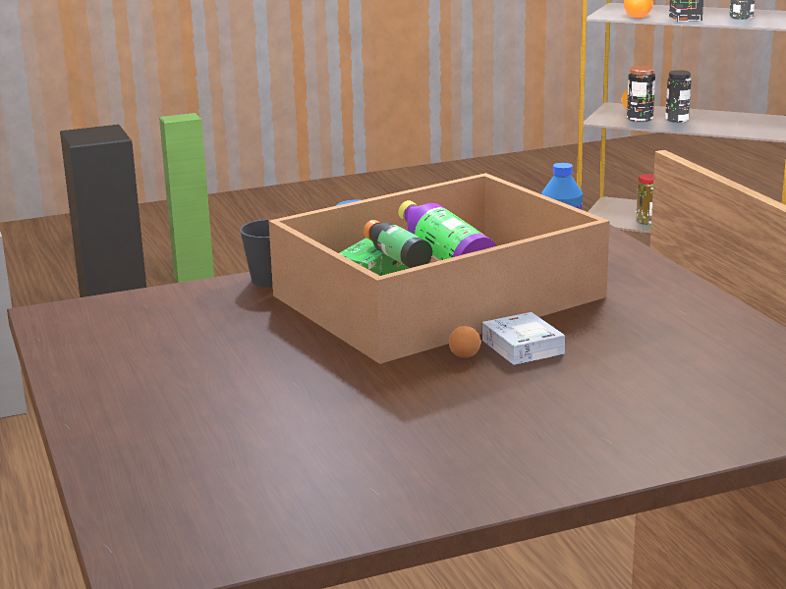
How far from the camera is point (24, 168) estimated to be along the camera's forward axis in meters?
5.04

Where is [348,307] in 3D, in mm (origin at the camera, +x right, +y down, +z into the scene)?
(-61, 18, 1795)

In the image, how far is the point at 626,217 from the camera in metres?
4.00

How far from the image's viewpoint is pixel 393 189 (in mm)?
5354

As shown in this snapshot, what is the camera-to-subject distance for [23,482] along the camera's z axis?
3.22 m

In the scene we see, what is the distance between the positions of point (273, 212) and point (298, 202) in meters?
0.15

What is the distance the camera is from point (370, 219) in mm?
2032

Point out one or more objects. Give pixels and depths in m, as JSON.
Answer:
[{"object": "ball", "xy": [465, 342], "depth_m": 1.742}]

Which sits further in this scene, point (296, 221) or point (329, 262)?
point (296, 221)

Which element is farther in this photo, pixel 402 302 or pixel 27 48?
pixel 27 48

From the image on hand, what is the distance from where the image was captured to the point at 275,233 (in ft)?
6.35

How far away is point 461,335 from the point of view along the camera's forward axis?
5.724 feet

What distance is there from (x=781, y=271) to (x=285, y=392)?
2.688 ft

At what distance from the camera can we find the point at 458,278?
1.78m

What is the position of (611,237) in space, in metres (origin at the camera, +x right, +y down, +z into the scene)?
(0.366, -0.096, 2.200)

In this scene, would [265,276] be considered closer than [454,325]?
No

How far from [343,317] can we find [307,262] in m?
0.11

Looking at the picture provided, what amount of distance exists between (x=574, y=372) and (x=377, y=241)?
0.36 m
